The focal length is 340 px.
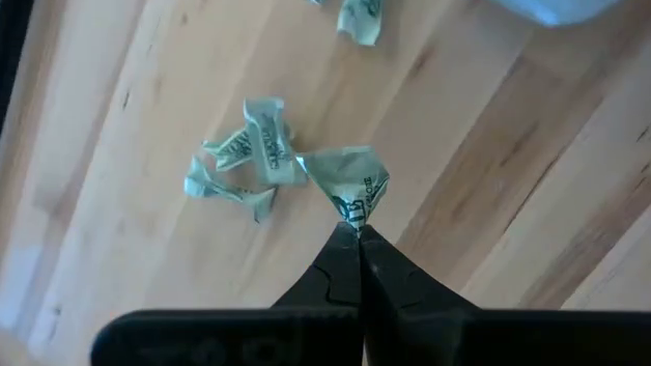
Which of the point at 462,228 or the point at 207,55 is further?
the point at 207,55

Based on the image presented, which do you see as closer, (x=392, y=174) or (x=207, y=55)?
(x=392, y=174)

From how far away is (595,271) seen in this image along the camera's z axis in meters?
0.17

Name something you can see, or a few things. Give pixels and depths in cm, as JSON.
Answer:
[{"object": "packet", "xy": [354, 222], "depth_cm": 10.6}]

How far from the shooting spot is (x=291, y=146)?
8.08 inches

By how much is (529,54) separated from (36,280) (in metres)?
0.41

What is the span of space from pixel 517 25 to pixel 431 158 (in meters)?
0.08

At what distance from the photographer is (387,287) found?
0.07 m

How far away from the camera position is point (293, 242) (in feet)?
0.70

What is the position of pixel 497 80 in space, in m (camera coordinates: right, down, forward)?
(0.087, -0.052, 0.169)

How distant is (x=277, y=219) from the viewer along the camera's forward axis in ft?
0.71

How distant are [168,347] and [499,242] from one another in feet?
0.59

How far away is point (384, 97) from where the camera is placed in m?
0.19

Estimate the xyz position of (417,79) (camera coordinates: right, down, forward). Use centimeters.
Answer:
(4.9, -5.6, 18.1)

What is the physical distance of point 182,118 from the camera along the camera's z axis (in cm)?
22.7

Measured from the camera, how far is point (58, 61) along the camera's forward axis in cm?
25.4

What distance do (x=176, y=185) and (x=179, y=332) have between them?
219 mm

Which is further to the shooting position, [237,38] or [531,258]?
[237,38]
